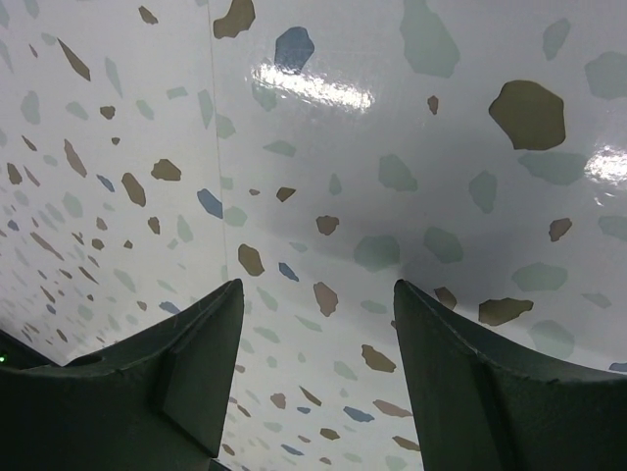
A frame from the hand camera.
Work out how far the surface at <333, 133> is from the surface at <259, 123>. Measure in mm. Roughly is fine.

29

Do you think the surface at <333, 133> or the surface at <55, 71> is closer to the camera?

surface at <333, 133>

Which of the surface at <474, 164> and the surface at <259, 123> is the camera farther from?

surface at <259, 123>

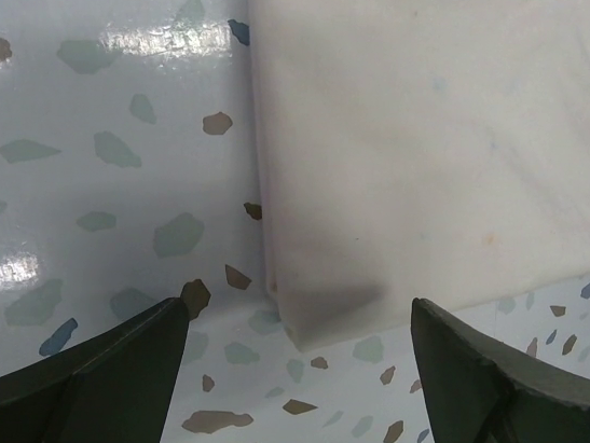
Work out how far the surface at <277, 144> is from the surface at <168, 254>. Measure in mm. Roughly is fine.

57

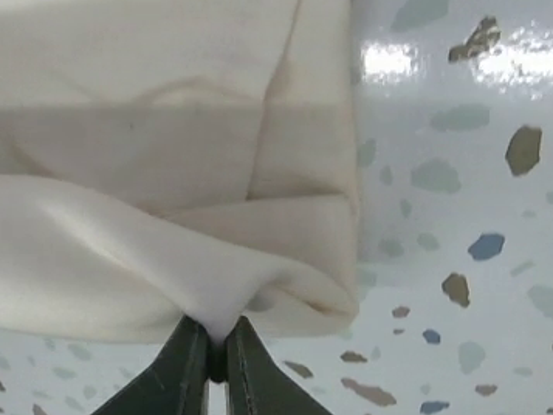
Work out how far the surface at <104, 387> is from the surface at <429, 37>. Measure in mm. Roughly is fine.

278

